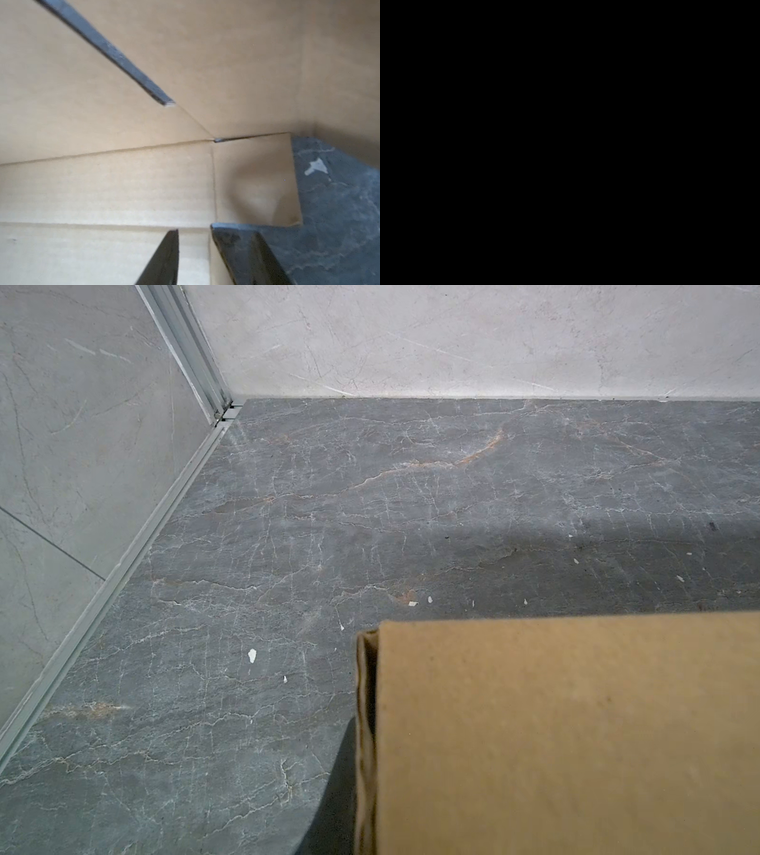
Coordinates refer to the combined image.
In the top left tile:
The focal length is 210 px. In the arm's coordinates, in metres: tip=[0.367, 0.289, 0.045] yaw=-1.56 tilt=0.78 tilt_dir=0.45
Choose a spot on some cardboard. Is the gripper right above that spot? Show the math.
Cardboard: at (89, 186)
Going straight down, the gripper lands at: (230, 226)
Error right in the picture ≈ -0.101 m
Error up in the picture ≈ 0.020 m
Picture right, in the arm's axes = (cos(yaw), sin(yaw)) = (cos(-1.56), sin(-1.56)) = (0.011, -1.000)
Picture up, in the arm's axes = (-sin(yaw), cos(yaw)) = (1.000, 0.011)
Move = error right * picture right + error up * picture up = -0.101 * (0.011, -1.000) + 0.020 * (1.000, 0.011) = (0.019, 0.101) m
Goal = tip + move = (0.367, 0.289) + (0.019, 0.101) = (0.386, 0.390) m
Length of the move = sqrt(0.019^2 + 0.101^2) = 0.103 m
Lined up (within 0.02 m)? 0.103 >= 0.02, so no
